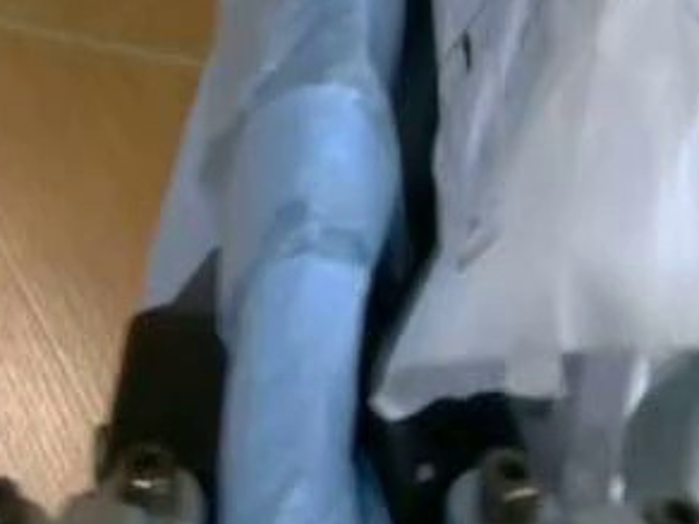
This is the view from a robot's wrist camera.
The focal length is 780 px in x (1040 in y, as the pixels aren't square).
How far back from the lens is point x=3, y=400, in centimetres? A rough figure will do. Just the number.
30
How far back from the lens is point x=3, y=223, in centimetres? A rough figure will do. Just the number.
31
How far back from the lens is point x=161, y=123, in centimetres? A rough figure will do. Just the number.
33
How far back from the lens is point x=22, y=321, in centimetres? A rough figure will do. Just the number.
31
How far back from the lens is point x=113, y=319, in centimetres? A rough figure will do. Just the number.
32
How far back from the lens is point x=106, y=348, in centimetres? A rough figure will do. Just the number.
31
